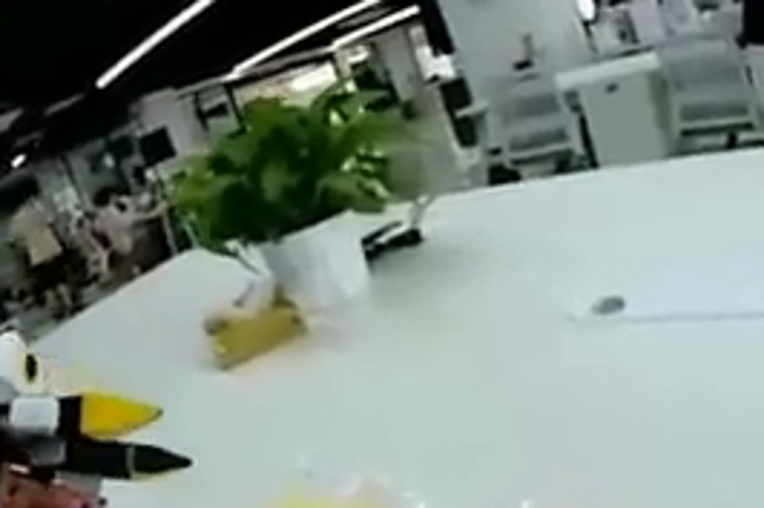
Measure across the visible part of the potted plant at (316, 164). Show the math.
Actual size ≈ 28.7 cm
Endpoints: (258, 251), (366, 92)
Size in pixels = √((366 − 258)² + (251 − 92)²) = 192 px
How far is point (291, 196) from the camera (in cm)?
82.5
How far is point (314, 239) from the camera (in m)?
0.852
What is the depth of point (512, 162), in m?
3.585
